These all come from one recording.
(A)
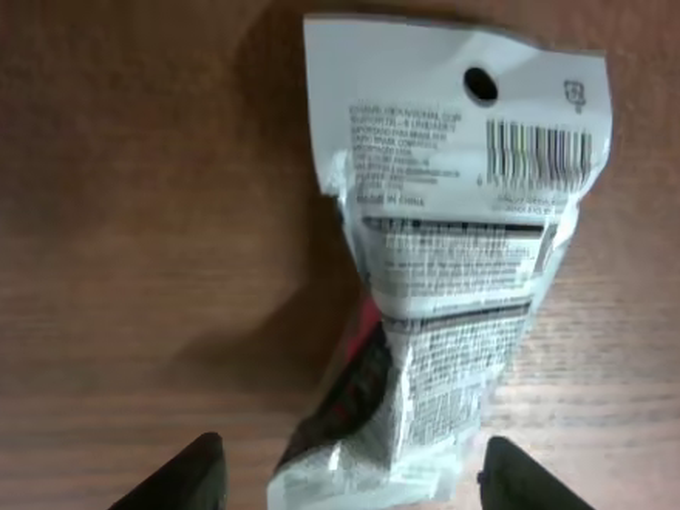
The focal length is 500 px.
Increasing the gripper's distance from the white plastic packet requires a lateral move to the left.
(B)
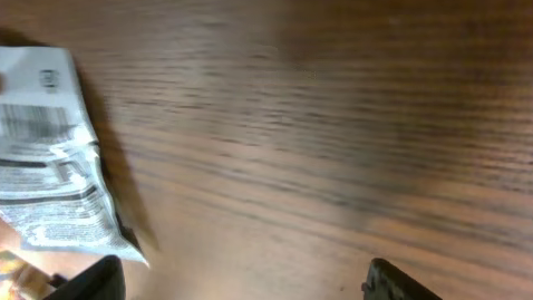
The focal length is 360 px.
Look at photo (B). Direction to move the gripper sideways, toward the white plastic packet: left.
